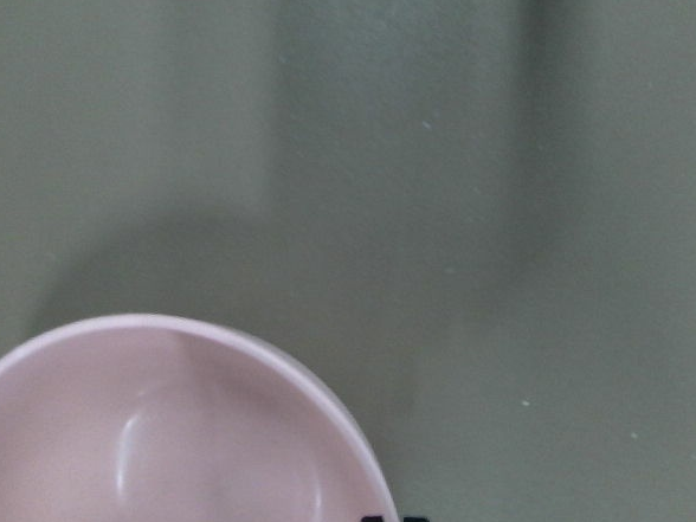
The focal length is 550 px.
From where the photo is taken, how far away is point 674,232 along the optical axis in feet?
0.617

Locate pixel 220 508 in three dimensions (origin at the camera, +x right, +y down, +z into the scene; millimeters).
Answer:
(-44, 86, 192)

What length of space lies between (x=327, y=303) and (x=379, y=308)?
1.8cm

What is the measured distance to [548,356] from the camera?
0.630 feet

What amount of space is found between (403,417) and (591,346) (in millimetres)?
70

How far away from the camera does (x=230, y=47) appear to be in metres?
0.189

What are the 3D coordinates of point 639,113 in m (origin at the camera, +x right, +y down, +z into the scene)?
(0.100, -0.051, 0.186)

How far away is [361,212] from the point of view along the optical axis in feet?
0.627

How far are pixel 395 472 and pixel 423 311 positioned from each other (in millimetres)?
58

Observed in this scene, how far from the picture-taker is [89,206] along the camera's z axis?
194 mm

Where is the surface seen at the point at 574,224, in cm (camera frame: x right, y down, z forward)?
(7.8, -1.3, 18.9)

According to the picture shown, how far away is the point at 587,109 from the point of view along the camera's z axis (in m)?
0.186

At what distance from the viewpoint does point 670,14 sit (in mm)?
184

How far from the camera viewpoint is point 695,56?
0.604ft

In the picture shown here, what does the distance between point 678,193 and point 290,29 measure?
0.145 metres

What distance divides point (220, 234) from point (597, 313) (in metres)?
0.134

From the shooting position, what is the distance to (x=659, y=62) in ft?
0.606

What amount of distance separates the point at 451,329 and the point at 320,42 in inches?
4.33
